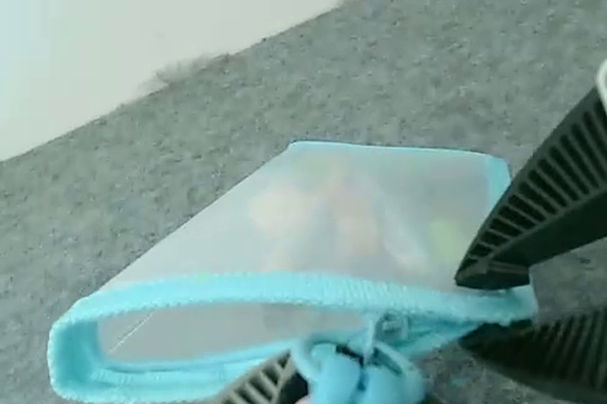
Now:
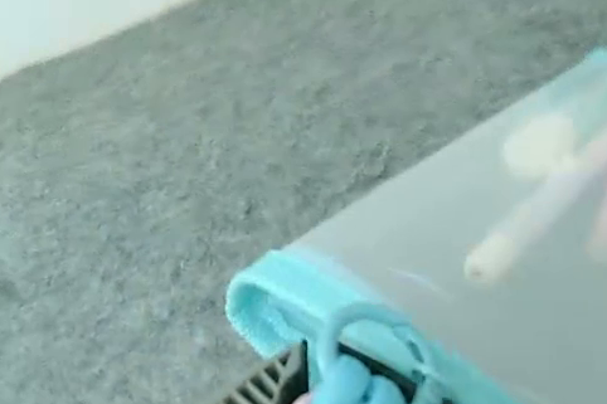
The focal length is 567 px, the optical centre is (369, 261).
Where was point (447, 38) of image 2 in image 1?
[377, 122]
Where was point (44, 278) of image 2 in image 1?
[10, 374]
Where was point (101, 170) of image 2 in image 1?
[61, 264]
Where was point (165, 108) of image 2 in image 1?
[121, 200]
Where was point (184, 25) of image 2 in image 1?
[135, 120]
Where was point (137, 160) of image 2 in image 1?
[96, 252]
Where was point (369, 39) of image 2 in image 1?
[307, 126]
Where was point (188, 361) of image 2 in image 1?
out of view
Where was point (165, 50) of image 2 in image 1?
[118, 145]
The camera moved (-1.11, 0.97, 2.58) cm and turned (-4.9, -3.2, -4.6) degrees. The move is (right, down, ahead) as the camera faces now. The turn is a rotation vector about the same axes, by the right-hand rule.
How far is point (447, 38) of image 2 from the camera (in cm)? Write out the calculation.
Same point in image 1: (377, 122)
Lens distortion: small
Corrected for the turn = (377, 122) rotated by (4.9, 3.2, 4.6) degrees = (423, 71)
Disparity in y = 71 - 38 = 33 px
Pixels from centre = 71 - 261 = -190 px
Depth = (focal length * move down - pixels from centre * move ahead) / disparity = (567 * 0.97 - (-190) * 2.58) / 33 = (549.99 - (-490.2)) / 33 = 1040.19 / 33 = 31.5 cm
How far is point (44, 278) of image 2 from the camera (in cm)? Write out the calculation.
Same point in image 1: (10, 374)
Lens distortion: small
Corrected for the turn = (10, 374) rotated by (4.9, 3.2, 4.6) degrees = (51, 295)
Disparity in y = 295 - 278 = 17 px
Pixels from centre = 295 - 261 = 34 px
Depth = (focal length * move down - pixels from centre * move ahead) / disparity = (567 * 0.97 - 34 * 2.58) / 17 = (549.99 - 87.72) / 17 = 462.27 / 17 = 27.2 cm
